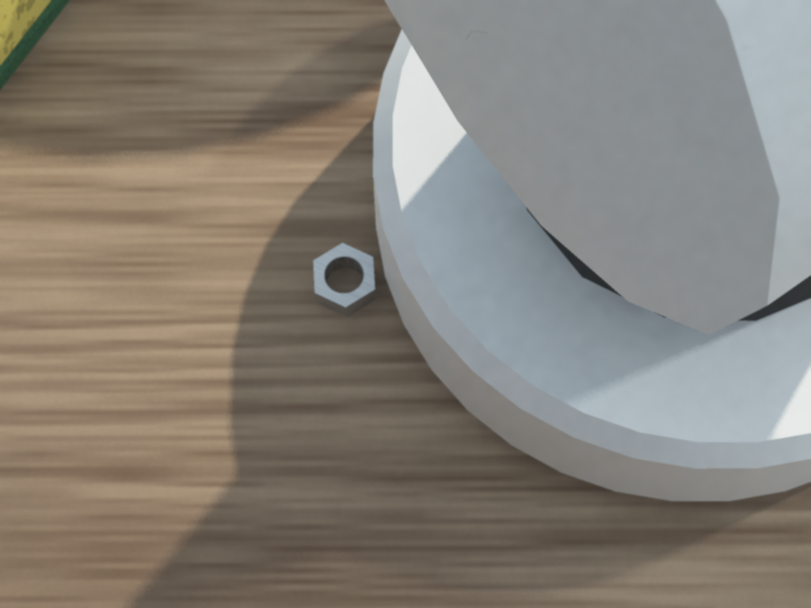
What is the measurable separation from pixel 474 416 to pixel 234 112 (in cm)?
9.0

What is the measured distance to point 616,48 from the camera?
18.4cm

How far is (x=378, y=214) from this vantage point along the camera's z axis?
32.0cm

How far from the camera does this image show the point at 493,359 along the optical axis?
11.64 inches

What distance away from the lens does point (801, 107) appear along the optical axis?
166 mm

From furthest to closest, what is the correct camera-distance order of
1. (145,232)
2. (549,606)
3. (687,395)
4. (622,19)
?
(145,232), (549,606), (687,395), (622,19)

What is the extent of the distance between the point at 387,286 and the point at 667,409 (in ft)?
0.244

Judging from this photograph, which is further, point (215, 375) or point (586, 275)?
point (215, 375)

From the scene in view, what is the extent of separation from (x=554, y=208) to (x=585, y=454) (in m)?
0.079

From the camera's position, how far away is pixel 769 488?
311 mm

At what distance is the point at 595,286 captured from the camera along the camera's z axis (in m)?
0.300

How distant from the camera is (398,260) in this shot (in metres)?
0.306

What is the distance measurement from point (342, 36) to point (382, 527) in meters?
0.116

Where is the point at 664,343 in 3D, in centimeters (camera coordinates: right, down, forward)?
(4.9, 0.7, 29.6)

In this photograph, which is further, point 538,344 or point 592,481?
point 592,481

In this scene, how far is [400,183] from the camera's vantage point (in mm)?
308

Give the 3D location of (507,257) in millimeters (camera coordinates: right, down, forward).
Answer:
(20, -9, 302)
